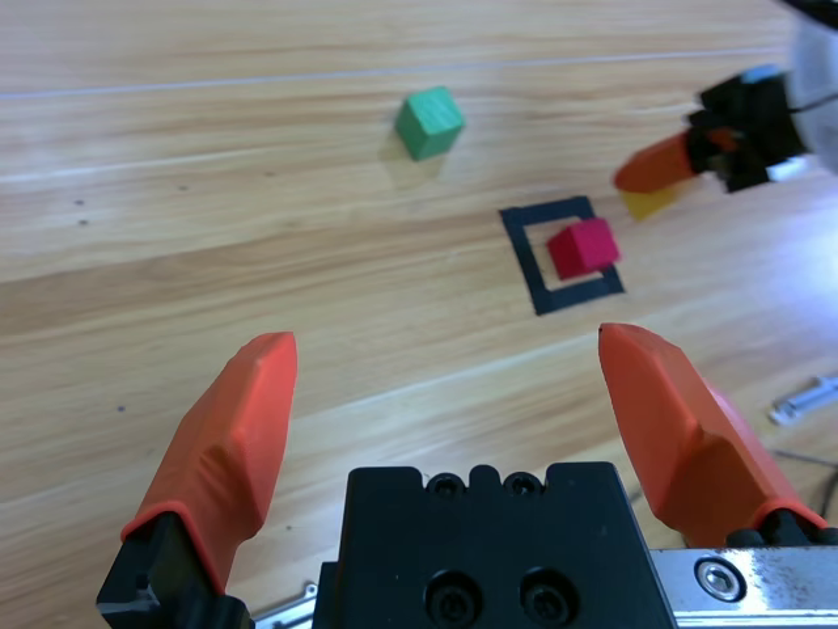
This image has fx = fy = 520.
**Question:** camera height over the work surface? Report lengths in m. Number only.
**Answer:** 0.383

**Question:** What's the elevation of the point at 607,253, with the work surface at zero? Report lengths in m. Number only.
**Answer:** 0.040

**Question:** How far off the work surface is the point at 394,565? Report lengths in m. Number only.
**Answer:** 0.313

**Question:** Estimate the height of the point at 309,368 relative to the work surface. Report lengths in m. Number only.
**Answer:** 0.000

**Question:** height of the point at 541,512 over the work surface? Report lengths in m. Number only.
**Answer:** 0.314

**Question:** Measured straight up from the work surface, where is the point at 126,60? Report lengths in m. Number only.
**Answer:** 0.000

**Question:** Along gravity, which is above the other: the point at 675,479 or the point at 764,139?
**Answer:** point at 675,479

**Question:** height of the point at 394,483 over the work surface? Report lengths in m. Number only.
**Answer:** 0.304

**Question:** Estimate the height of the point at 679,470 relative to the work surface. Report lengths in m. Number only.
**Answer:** 0.299

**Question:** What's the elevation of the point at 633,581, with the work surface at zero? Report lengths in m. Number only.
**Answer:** 0.324

